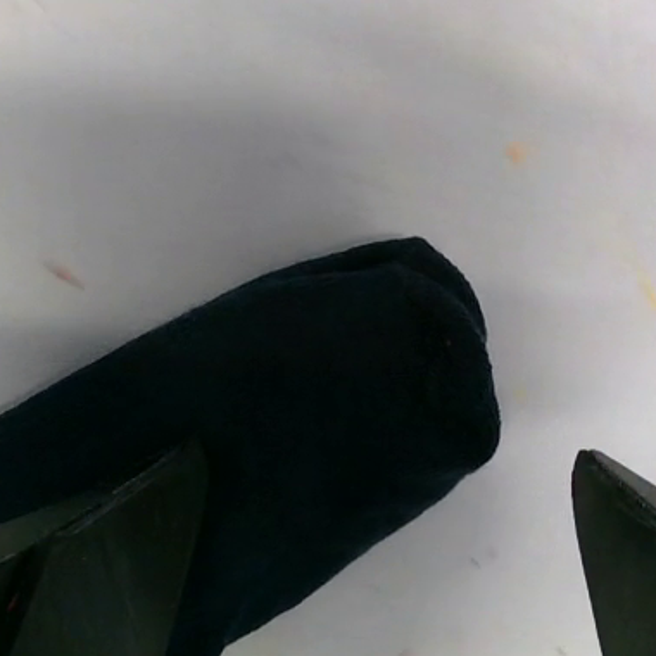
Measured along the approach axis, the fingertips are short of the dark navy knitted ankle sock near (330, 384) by 0.014 m.
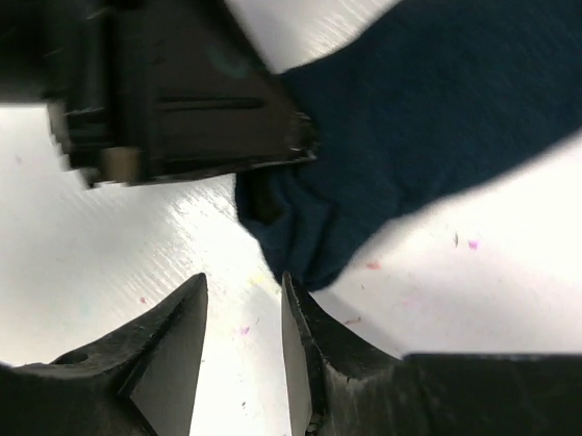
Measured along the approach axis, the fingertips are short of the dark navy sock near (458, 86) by 0.063 m.
